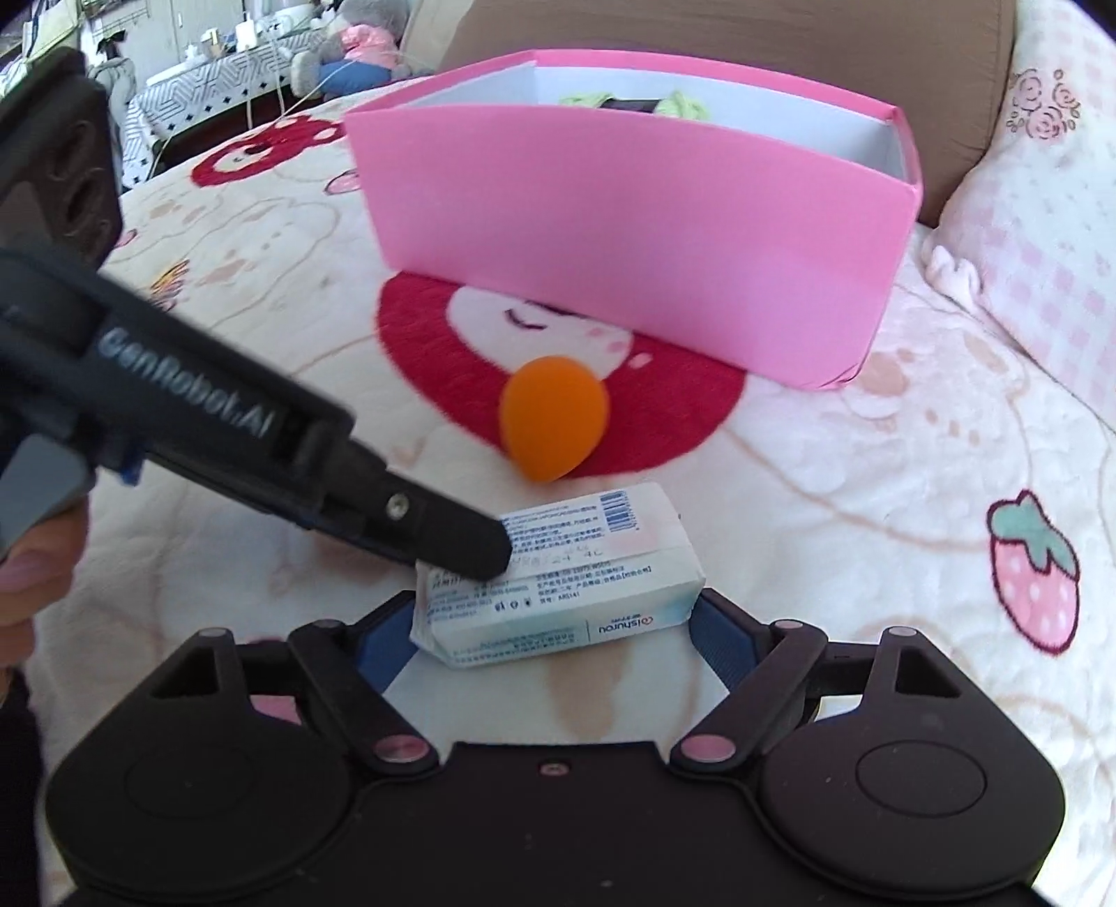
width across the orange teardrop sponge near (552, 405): 4.3 cm
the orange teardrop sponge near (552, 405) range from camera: 18.6 cm
